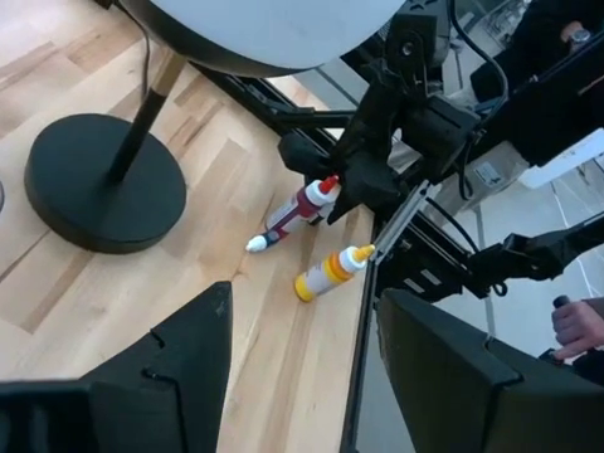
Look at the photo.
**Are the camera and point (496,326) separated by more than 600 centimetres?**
no

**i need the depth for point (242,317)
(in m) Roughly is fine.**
Its depth is about 0.44 metres.

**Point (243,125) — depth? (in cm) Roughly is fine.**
It's roughly 60 centimetres from the lens.

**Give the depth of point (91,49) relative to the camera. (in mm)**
Approximately 482 millimetres.

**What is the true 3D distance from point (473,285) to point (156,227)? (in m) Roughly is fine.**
Roughly 0.61 metres in a straight line.

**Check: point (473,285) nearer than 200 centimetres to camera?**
yes

